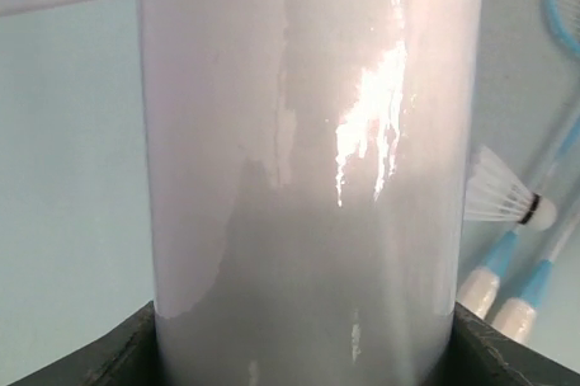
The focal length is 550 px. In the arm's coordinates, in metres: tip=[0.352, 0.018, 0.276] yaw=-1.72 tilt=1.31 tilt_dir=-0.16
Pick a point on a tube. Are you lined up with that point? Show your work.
Tube: at (310, 27)
Where the gripper would land, going straight down: (305, 303)
Gap right in the picture ~ 0.000 m
Gap up in the picture ~ 0.013 m
Picture right, in the arm's axes = (cos(yaw), sin(yaw)) = (cos(-1.72), sin(-1.72)) = (-0.149, -0.989)
Picture up, in the arm's axes = (-sin(yaw), cos(yaw)) = (0.989, -0.149)
Move = gap right * picture right + gap up * picture up = 0.000 * (-0.149, -0.989) + 0.013 * (0.989, -0.149) = (0.013, -0.002) m
Goal = tip + move = (0.352, 0.018) + (0.013, -0.002) = (0.365, 0.016) m
Distance to move = sqrt(0.013**2 + (-0.002)**2) = 0.013 m
Lined up (within 0.02 m)? 0.013 < 0.02, so yes
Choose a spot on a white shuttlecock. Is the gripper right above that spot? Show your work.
White shuttlecock: at (500, 201)
Where the gripper would land, going straight down: (305, 303)
Gap right in the picture ~ 0.154 m
Gap up in the picture ~ 0.154 m
Picture right, in the arm's axes = (cos(yaw), sin(yaw)) = (cos(-1.72), sin(-1.72)) = (-0.149, -0.989)
Picture up, in the arm's axes = (-sin(yaw), cos(yaw)) = (0.989, -0.149)
Move = gap right * picture right + gap up * picture up = 0.154 * (-0.149, -0.989) + 0.154 * (0.989, -0.149) = (0.129, -0.175) m
Goal = tip + move = (0.352, 0.018) + (0.129, -0.175) = (0.481, -0.157) m
Distance to move = sqrt(0.129**2 + (-0.175)**2) = 0.217 m
Lined up (within 0.02 m)? 0.217 >= 0.02, so no
